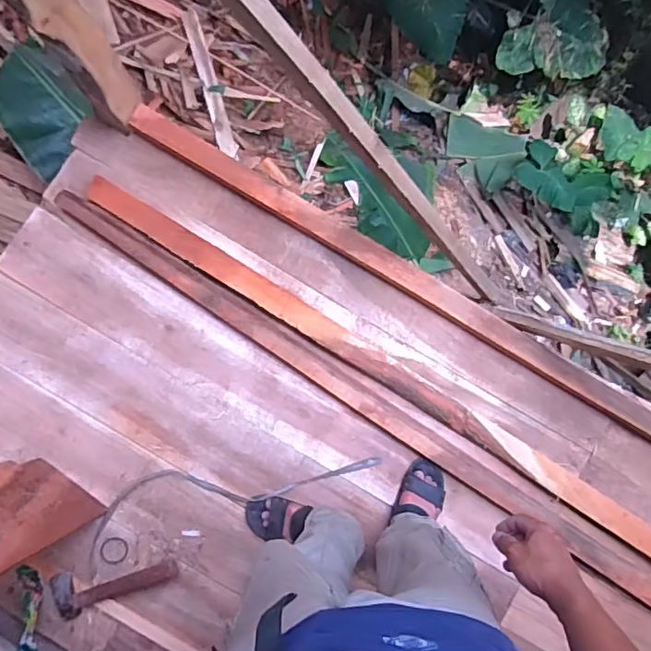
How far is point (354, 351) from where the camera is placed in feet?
4.32

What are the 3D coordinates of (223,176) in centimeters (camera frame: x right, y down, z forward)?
(-24.2, -35.8, 137.2)

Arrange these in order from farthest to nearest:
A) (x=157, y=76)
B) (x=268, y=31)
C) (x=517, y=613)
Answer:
(x=157, y=76) → (x=517, y=613) → (x=268, y=31)

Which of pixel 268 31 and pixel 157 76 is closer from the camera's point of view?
pixel 268 31

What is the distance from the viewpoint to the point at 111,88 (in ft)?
4.13

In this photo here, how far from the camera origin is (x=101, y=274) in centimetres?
137.9

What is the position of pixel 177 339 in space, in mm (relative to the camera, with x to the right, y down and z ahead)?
(-350, 37, 1348)

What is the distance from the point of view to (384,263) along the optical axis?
1307mm

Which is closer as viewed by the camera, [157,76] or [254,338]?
[254,338]

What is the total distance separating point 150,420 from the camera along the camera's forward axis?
52.22 inches

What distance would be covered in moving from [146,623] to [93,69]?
1.22 metres

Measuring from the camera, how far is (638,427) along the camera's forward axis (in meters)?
1.29

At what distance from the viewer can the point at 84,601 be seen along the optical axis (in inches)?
50.28

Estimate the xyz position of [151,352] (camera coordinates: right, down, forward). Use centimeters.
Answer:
(-41.1, 6.7, 134.8)

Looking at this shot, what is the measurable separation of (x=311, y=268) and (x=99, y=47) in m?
0.62

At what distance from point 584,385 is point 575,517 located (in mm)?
317

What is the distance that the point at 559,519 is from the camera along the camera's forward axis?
1.27 metres

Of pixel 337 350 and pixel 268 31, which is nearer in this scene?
pixel 268 31

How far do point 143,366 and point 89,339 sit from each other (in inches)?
5.72

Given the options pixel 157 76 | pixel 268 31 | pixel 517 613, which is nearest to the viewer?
pixel 268 31

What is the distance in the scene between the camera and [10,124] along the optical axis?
2.32 m

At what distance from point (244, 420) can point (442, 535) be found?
0.64m

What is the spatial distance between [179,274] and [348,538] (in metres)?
0.73
